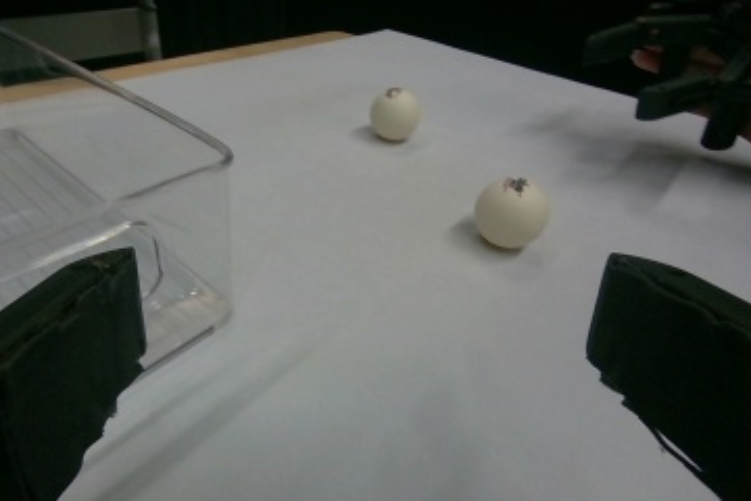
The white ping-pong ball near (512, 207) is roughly 38 millimeters across.
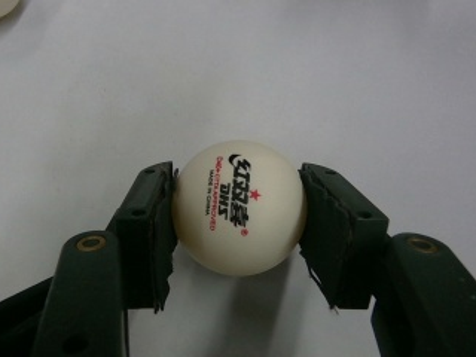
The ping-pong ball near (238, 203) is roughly 32 millimeters across.
